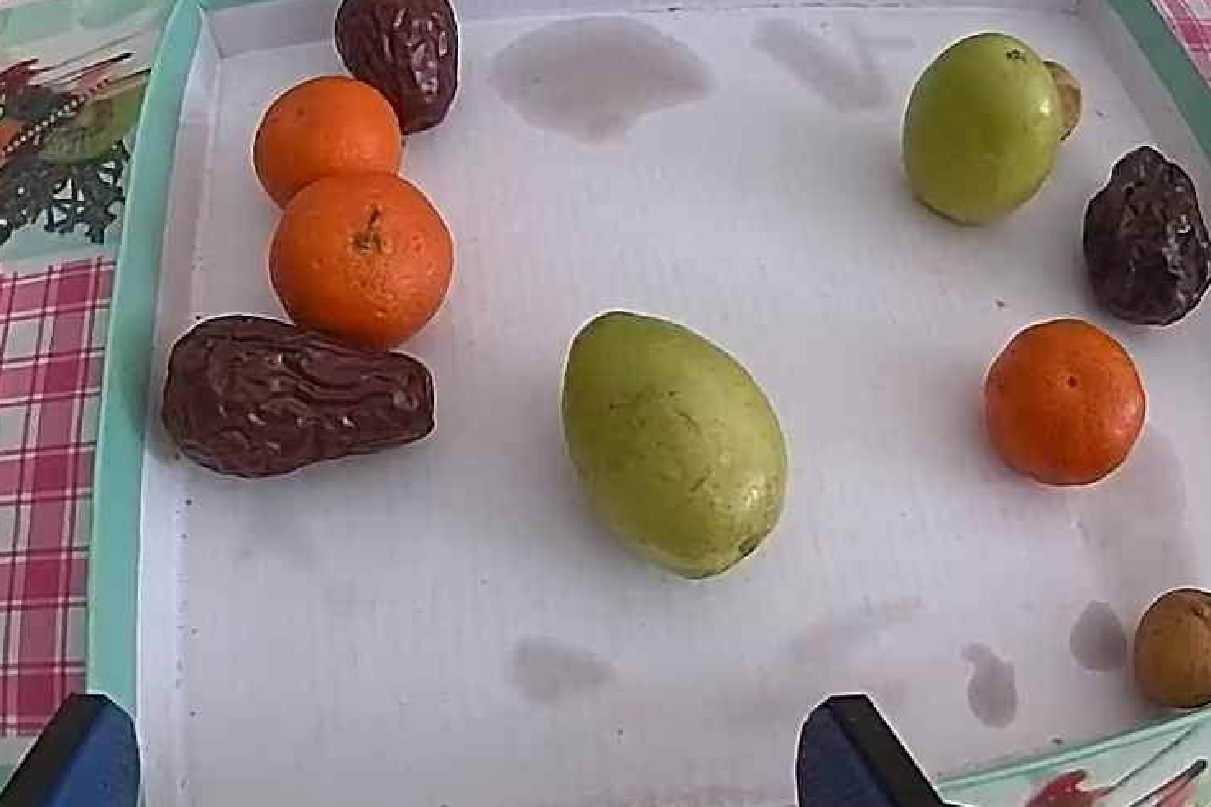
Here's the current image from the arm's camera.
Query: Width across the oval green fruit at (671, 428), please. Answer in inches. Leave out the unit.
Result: 2.0
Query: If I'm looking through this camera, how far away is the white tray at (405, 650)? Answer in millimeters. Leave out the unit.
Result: 197
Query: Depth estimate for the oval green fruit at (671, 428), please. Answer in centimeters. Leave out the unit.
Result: 17.5
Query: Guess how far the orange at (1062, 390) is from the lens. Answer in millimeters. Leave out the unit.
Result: 182
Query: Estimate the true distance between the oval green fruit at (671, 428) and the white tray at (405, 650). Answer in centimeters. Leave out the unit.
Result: 6.8
